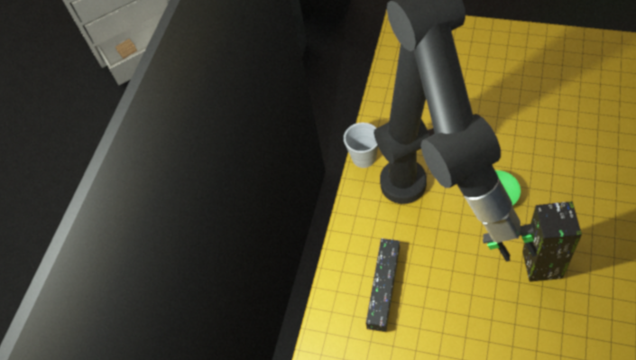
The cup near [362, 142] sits 1.66 meters from the camera.
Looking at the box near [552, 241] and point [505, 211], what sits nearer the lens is point [505, 211].
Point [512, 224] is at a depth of 1.09 meters.
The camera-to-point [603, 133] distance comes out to 1.62 meters.
